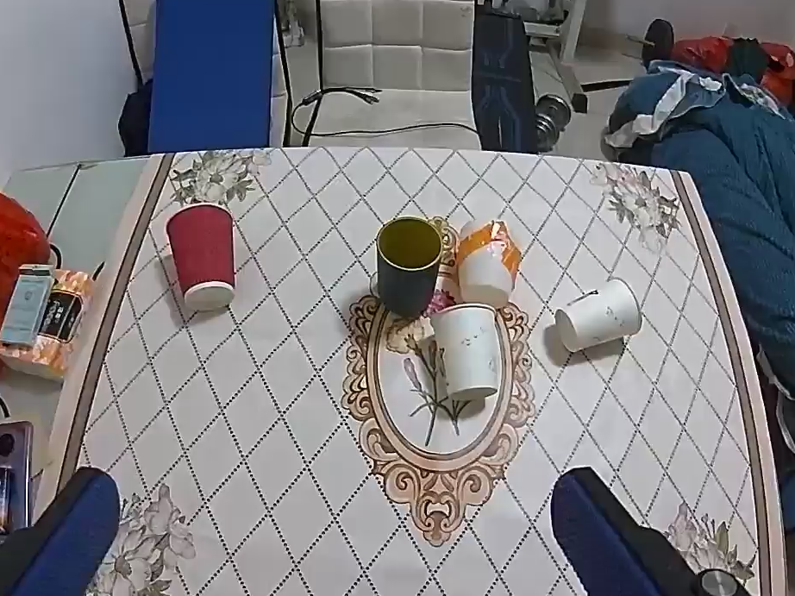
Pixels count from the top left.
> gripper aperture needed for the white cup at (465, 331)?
about 6.7 cm
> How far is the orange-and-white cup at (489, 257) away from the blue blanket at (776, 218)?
about 125.7 cm
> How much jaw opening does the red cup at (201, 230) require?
about 7.4 cm
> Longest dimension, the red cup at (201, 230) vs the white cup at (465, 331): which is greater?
the red cup
